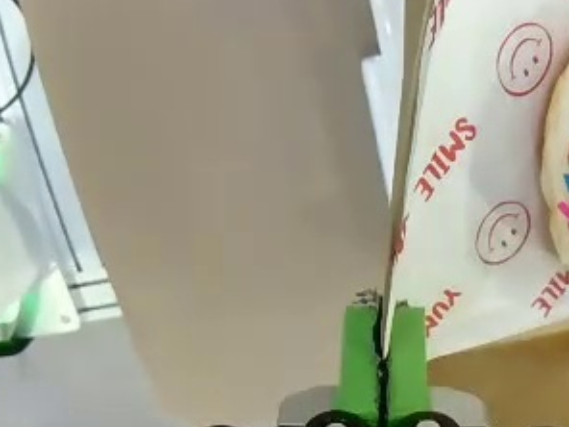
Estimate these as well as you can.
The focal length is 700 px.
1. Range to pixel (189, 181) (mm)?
532 mm
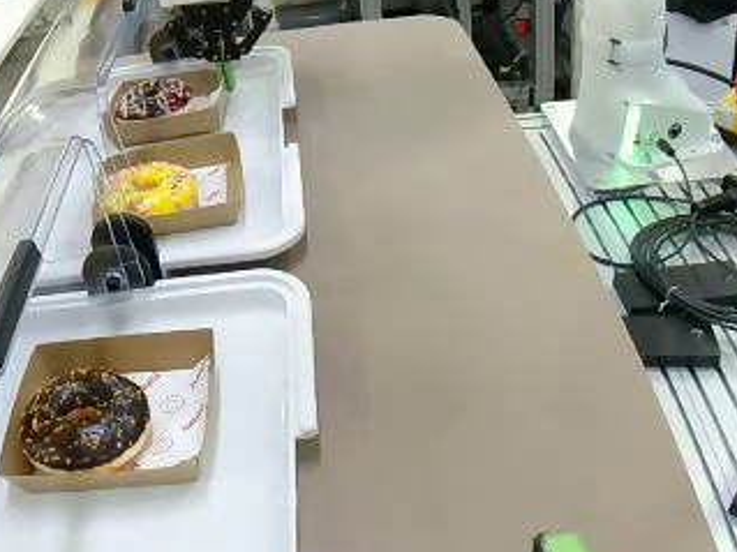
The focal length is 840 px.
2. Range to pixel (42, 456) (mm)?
517 mm
